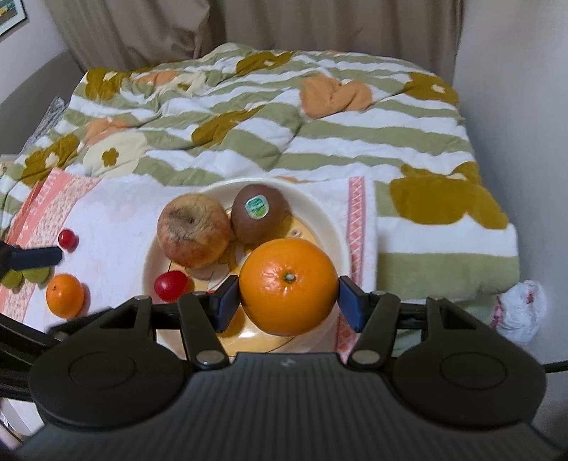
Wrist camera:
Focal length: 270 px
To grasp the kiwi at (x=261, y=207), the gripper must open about 2 inches.
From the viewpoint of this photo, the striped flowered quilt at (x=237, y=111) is 30 inches away.
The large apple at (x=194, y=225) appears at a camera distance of 9 inches.
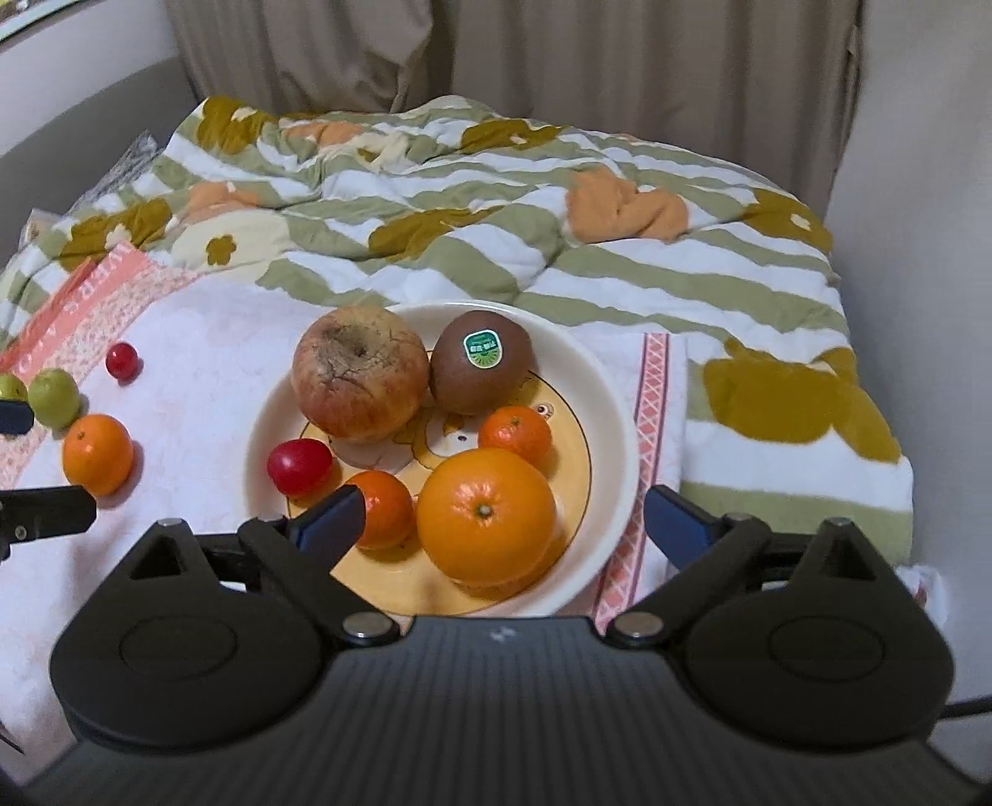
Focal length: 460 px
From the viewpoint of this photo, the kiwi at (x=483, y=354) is 9 inches away.
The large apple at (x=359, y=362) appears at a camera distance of 8 inches.
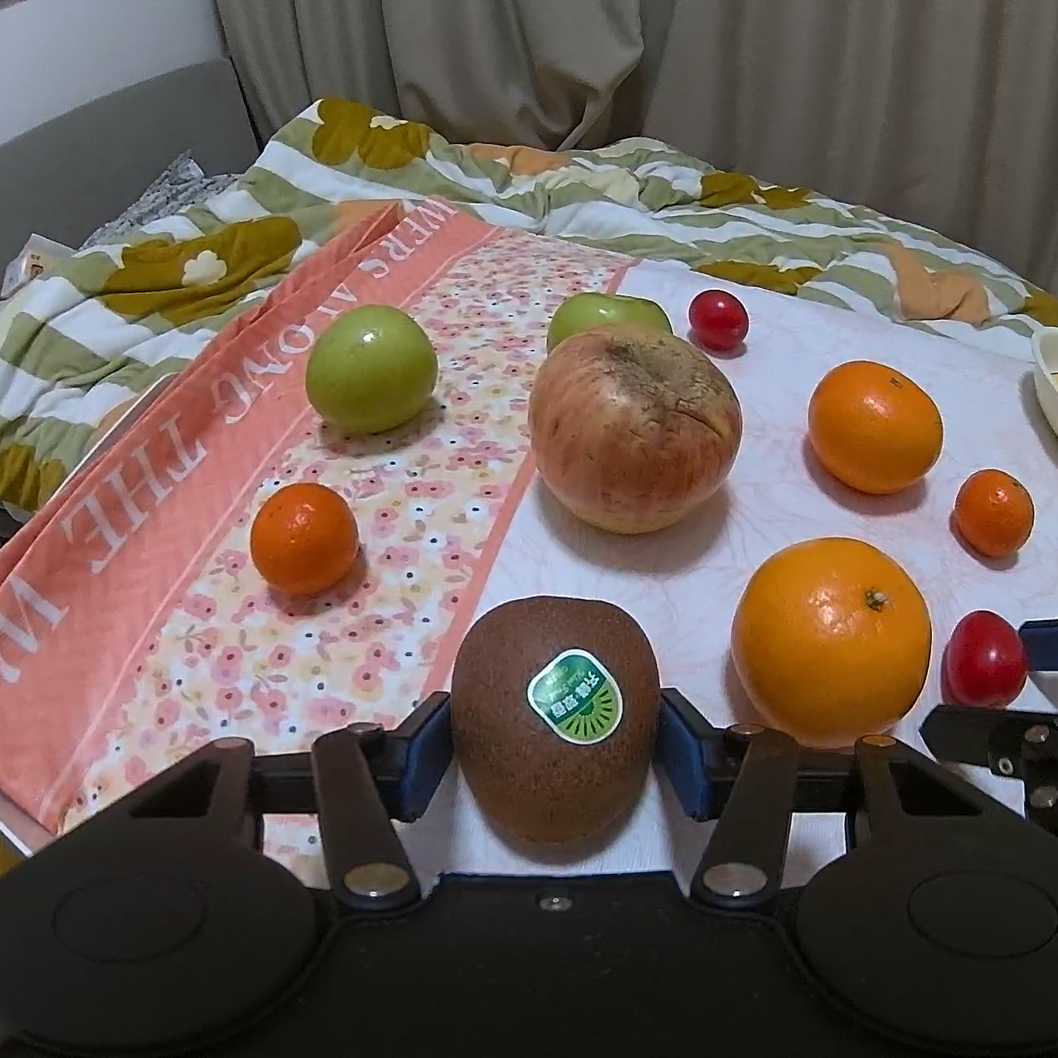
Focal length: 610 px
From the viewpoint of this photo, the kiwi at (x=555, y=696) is 5 inches away.
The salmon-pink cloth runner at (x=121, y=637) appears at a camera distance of 7 inches.
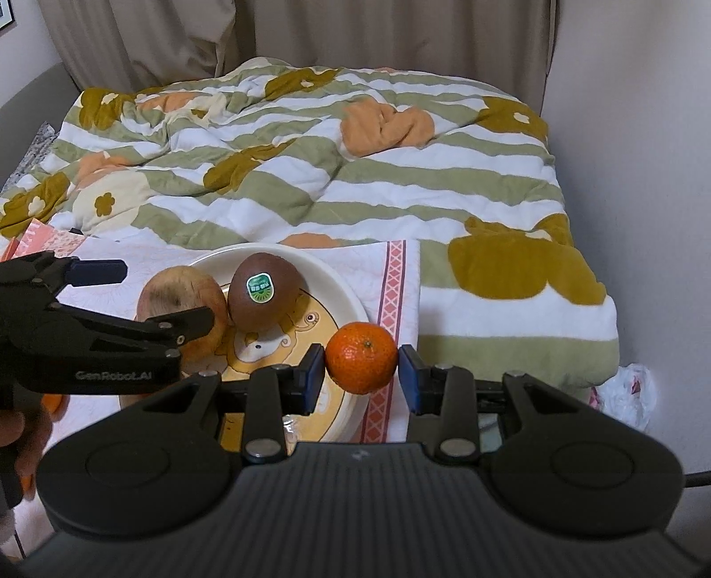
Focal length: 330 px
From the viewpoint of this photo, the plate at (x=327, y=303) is 10 inches away.
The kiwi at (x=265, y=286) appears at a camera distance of 9 inches.
